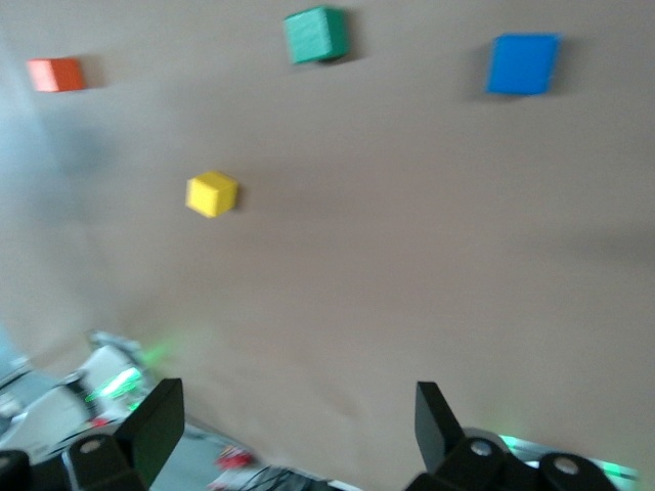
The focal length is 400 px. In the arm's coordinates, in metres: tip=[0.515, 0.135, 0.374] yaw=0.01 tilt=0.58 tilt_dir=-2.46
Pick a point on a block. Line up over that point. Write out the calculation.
Block: pixel (317, 31)
Going straight down, the gripper lands at: (461, 168)
Offset right in the picture ≈ -0.155 m
Offset up in the picture ≈ 0.145 m
Picture right, in the arm's axes = (cos(yaw), sin(yaw)) = (cos(0.01), sin(0.01)) = (1.000, 0.010)
Picture up, in the arm's axes = (-sin(yaw), cos(yaw)) = (-0.010, 1.000)
Move = offset right × picture right + offset up × picture up = -0.155 × (1.000, 0.010) + 0.145 × (-0.010, 1.000) = (-0.156, 0.143) m
Goal = tip + move = (0.515, 0.135) + (-0.156, 0.143) = (0.359, 0.278) m
Distance to move = √((-0.156)² + 0.143²) = 0.212 m
Lined up already (within 0.02 m)? 0.212 ≥ 0.02, so no
